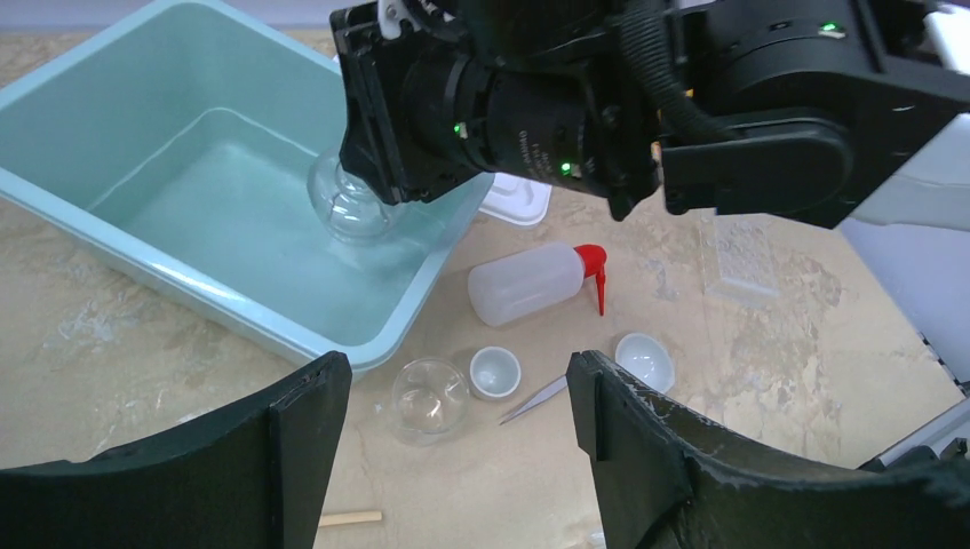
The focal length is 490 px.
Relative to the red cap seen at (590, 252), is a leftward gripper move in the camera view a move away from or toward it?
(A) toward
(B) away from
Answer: B
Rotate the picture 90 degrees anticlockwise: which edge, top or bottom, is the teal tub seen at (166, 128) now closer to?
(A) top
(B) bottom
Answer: B
